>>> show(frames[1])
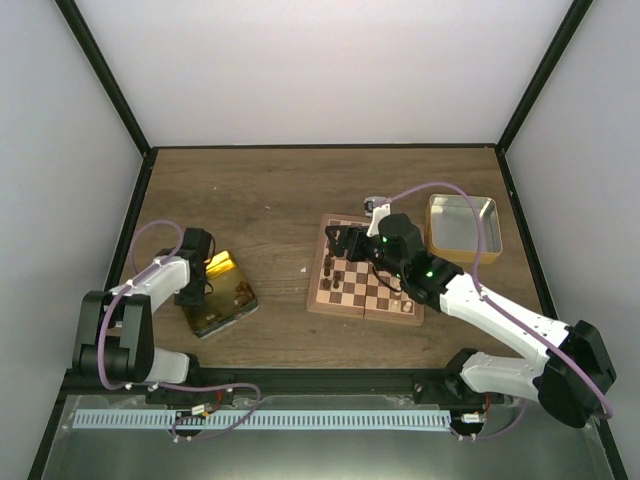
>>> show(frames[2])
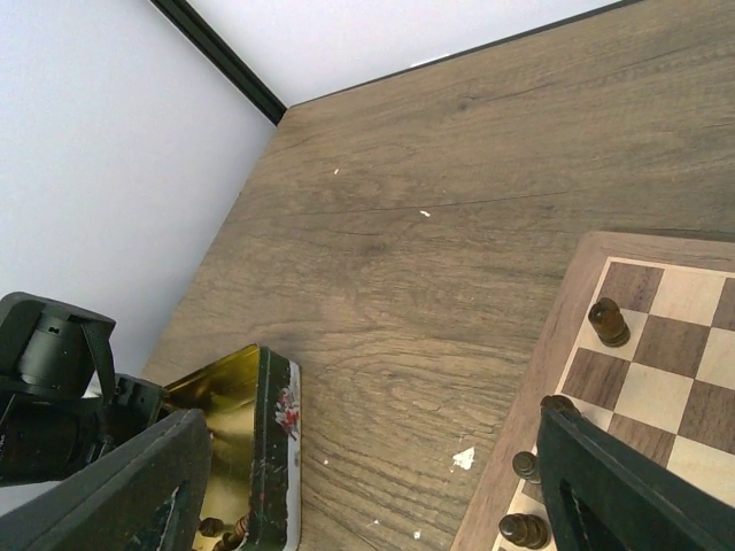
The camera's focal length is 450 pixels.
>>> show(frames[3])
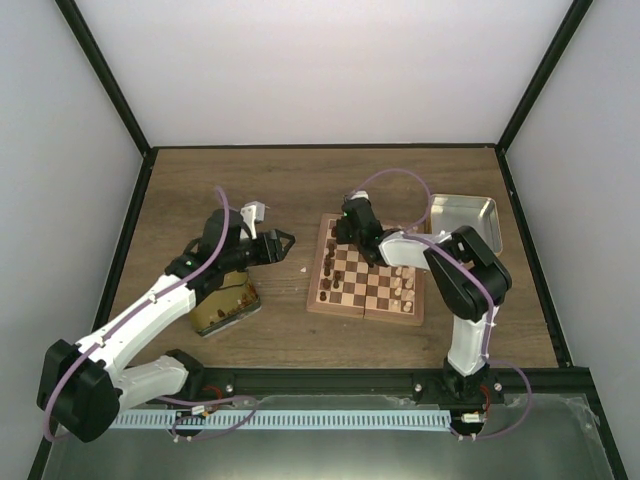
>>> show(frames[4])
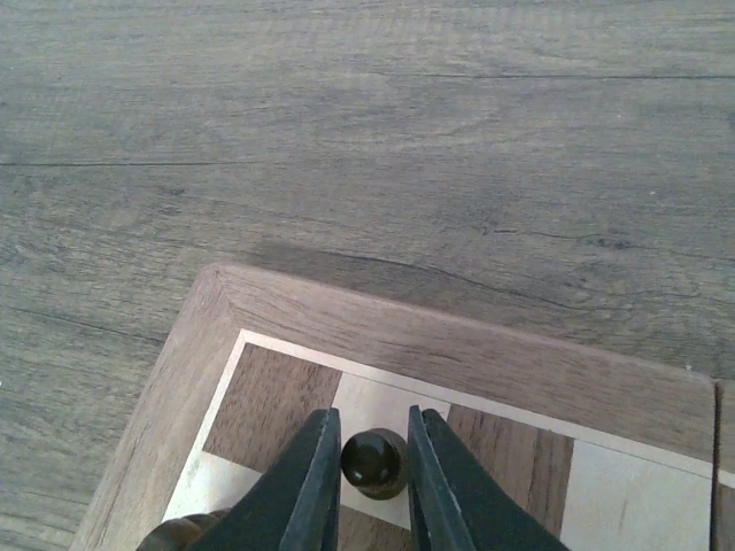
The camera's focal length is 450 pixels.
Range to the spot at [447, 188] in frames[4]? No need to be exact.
17 centimeters.
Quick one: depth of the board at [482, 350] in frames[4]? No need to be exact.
12 centimeters.
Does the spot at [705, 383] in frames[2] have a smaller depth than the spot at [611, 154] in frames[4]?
No.
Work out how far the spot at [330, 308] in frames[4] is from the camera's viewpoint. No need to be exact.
13 centimeters.
